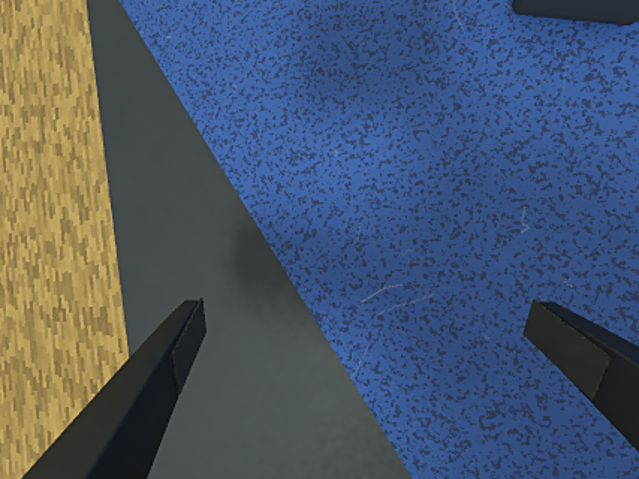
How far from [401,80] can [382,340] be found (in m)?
0.117

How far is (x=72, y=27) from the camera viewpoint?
1.401 m

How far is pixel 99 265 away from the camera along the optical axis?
1244 mm

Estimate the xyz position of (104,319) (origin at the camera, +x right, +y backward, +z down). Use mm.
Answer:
(-832, -1214, 312)

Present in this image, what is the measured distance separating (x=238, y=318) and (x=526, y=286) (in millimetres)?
124

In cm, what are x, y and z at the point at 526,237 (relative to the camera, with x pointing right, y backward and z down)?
(8.1, -14.5, 0.0)

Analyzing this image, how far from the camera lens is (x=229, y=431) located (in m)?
0.156

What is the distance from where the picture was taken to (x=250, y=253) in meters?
0.165

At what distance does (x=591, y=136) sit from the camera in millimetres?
146

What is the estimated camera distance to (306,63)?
171 mm

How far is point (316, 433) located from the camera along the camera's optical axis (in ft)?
0.490

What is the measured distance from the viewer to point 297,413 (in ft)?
0.498

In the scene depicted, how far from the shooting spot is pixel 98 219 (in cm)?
126.9

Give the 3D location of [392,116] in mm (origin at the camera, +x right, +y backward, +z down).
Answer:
(32, -160, -55)

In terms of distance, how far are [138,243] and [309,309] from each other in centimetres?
10.1
